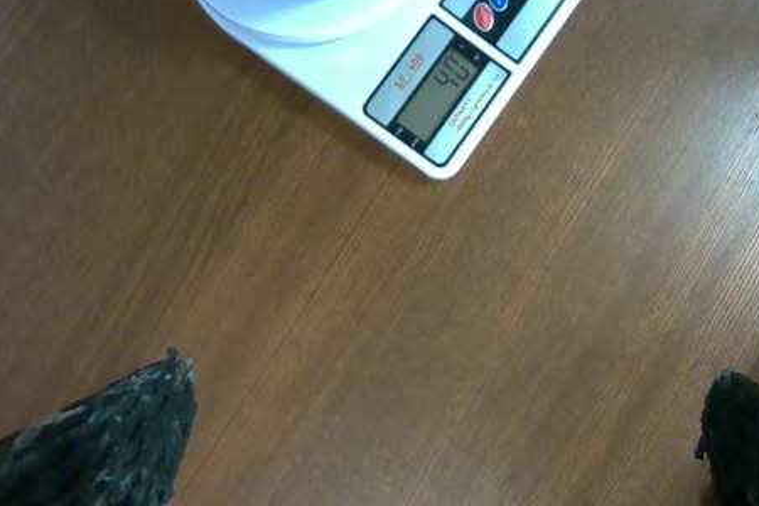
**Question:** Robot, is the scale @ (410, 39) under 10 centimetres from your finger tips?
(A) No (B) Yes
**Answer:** (A)

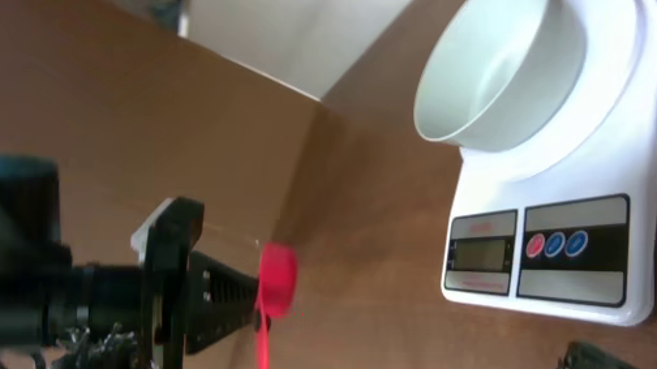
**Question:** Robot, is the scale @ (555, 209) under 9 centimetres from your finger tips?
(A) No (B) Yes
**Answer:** (A)

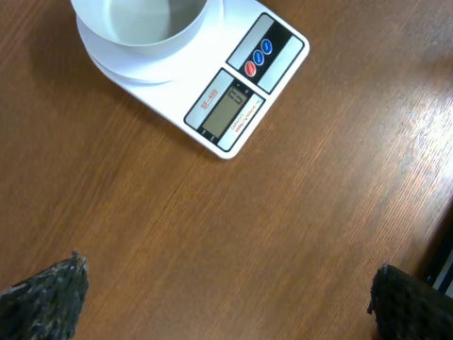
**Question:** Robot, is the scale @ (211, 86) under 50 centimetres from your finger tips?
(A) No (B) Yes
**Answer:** (B)

